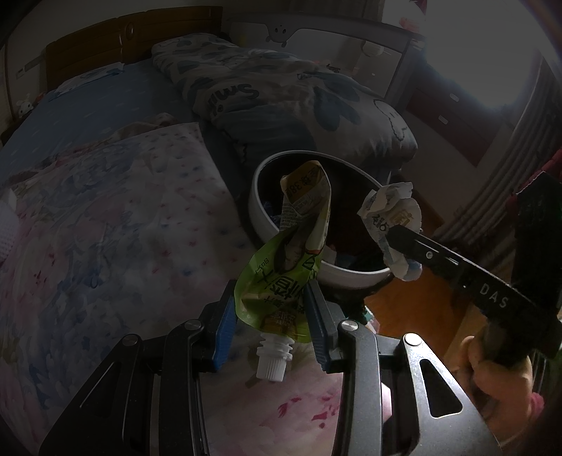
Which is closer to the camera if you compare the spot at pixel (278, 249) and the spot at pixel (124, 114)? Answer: spot at pixel (278, 249)
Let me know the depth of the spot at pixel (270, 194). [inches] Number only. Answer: 11.5
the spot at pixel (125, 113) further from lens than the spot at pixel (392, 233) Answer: Yes.
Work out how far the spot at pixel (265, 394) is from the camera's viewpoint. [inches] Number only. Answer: 5.0
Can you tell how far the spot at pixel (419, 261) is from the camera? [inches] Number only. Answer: 4.8
